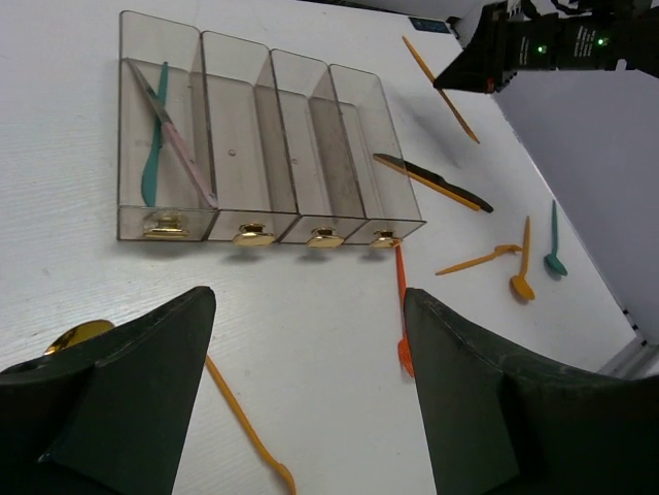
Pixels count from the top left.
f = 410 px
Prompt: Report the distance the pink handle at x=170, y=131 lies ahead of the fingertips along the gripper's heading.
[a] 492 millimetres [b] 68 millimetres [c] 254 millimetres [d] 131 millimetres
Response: [c] 254 millimetres

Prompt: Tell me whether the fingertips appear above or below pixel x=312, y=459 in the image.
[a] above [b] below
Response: [a] above

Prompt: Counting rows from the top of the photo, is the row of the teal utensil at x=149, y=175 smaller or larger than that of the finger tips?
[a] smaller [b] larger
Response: [a] smaller

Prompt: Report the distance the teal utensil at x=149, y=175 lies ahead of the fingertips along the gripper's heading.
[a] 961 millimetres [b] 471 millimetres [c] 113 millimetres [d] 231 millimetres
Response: [d] 231 millimetres

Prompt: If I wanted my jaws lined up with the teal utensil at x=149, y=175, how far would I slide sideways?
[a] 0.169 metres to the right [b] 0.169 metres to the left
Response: [b] 0.169 metres to the left

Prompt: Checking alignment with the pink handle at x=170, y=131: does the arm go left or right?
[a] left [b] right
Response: [a] left

